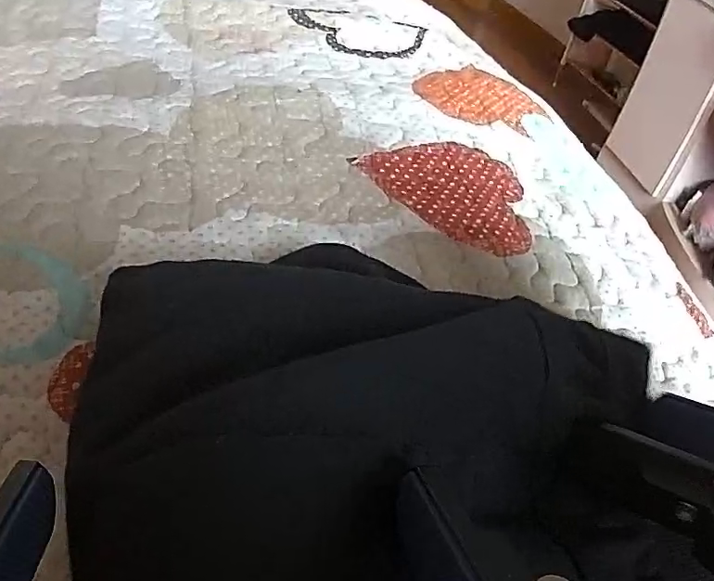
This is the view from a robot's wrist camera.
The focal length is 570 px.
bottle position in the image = not in this picture
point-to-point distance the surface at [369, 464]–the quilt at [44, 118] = 0.243 m
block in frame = no
